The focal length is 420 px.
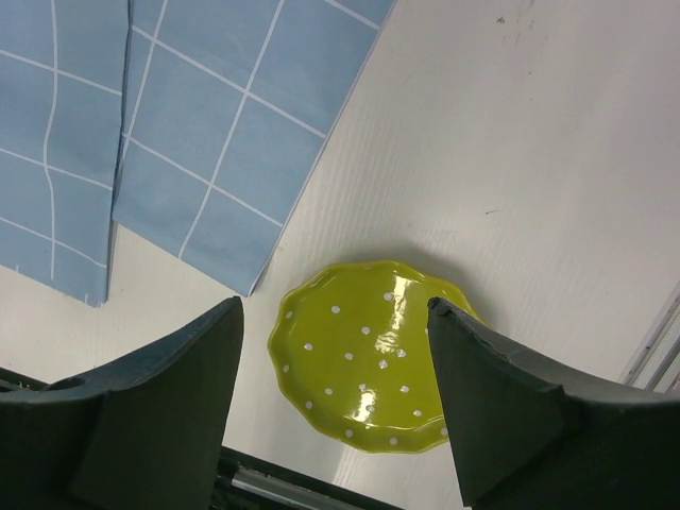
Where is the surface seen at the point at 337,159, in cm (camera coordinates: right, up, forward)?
(-0.2, 7.4, 31.9)

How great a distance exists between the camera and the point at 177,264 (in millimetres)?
385

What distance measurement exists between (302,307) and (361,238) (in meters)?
0.080

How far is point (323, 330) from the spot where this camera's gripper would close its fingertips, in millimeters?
223

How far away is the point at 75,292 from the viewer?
1.388ft

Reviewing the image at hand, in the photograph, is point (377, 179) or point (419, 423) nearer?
point (377, 179)

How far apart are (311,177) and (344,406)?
21.5cm

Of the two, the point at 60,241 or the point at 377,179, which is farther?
the point at 60,241

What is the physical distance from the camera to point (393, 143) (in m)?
0.306

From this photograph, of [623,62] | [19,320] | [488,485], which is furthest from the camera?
[19,320]

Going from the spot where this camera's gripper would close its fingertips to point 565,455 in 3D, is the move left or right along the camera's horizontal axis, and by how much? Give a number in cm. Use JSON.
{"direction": "right", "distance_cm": 3.5}

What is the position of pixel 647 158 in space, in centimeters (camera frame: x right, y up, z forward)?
(20.7, 6.6, 27.6)

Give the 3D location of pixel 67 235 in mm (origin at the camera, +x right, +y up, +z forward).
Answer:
(-263, 20, 396)

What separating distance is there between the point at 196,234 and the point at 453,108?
9.33 inches

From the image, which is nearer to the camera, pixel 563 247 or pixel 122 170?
pixel 563 247

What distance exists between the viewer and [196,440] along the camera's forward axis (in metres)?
0.099

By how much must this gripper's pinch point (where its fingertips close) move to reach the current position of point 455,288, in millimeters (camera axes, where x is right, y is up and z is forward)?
(88, -7, 162)

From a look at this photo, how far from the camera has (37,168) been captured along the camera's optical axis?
375 millimetres

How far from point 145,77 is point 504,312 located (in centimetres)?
34.4

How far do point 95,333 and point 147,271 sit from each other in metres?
0.112

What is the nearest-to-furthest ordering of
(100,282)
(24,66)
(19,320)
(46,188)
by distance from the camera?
(24,66), (46,188), (100,282), (19,320)

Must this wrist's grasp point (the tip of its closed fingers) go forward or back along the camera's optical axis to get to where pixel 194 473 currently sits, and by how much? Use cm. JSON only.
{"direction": "back", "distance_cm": 5.1}

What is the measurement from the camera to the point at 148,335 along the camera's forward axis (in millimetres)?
424

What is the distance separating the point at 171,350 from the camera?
0.312ft

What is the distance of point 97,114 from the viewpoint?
34.2cm

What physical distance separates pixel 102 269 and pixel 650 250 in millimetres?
470

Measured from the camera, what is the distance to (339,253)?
34.7 centimetres
